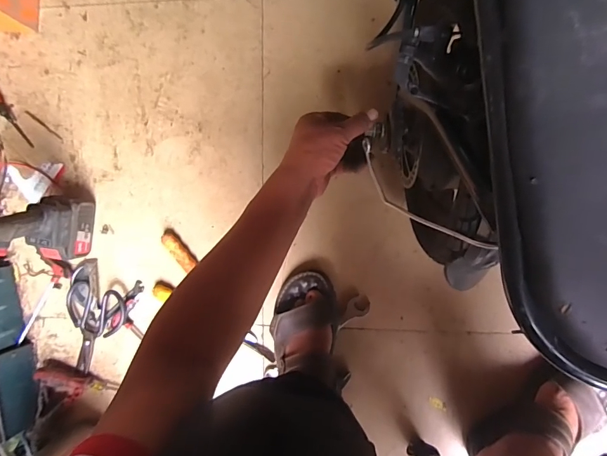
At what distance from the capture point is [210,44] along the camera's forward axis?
0.711 m

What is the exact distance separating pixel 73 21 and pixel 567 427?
3.647ft

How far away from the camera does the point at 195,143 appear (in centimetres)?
72.1

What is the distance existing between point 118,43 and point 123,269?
1.412 feet

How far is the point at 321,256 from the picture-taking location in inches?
27.53

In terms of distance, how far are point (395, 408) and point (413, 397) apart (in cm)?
3.9

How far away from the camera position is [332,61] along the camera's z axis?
683mm

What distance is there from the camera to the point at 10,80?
0.771 meters

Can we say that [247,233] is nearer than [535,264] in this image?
No

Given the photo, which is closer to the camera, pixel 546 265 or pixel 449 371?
pixel 546 265

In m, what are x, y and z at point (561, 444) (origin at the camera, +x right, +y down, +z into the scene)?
(0.390, 0.327, 0.563)

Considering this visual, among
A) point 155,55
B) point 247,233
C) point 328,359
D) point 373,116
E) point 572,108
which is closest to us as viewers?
point 572,108

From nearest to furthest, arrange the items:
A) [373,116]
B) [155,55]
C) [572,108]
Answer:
[572,108]
[373,116]
[155,55]

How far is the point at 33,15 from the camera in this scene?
74.7 cm

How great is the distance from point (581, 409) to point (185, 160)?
2.604 ft

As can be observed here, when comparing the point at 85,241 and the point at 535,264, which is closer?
the point at 535,264

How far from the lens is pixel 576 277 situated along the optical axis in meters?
0.185

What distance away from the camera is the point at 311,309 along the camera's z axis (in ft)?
2.132

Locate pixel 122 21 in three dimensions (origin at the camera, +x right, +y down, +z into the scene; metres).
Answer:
(-0.340, -0.388, 0.731)

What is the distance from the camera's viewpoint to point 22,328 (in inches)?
30.24

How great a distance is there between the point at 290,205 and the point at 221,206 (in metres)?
0.329

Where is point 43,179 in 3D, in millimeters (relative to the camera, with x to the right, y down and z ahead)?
(-508, -95, 765)

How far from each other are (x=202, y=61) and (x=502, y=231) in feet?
2.179
